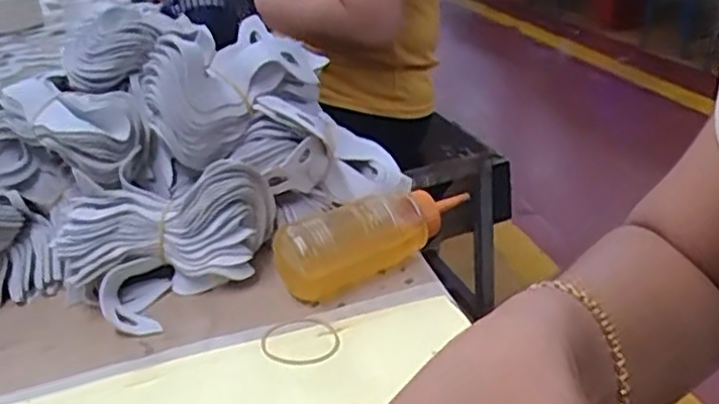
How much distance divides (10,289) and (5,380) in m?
0.090

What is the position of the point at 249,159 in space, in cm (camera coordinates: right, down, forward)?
(-7.7, -3.0, 50.0)

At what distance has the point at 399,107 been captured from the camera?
45.61 inches

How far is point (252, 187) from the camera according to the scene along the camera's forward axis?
478 millimetres

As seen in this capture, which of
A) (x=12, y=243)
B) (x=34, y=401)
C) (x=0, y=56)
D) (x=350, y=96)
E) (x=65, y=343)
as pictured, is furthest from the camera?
(x=0, y=56)

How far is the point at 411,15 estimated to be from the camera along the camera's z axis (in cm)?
109.7

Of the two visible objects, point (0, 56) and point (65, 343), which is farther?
point (0, 56)

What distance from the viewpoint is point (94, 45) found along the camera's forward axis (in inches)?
20.93

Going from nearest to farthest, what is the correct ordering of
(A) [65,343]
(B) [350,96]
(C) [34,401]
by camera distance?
(C) [34,401] → (A) [65,343] → (B) [350,96]

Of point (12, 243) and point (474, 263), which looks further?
point (474, 263)

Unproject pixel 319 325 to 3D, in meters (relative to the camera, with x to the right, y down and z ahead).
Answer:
(-0.025, 0.077, 0.444)

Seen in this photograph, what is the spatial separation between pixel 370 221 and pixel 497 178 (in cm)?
85.8

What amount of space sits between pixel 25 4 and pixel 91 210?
3.918 feet

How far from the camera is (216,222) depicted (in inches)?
18.59

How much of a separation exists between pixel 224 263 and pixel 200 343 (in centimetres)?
6.0

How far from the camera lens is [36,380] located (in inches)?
16.66

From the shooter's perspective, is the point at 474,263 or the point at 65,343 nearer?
the point at 65,343

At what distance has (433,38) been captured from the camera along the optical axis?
1185 millimetres

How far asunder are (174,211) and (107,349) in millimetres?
97

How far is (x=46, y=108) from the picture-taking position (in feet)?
1.573

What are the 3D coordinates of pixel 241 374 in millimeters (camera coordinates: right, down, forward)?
(-67, 98, 409)

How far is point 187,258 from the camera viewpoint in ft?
1.565

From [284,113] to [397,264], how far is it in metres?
0.130
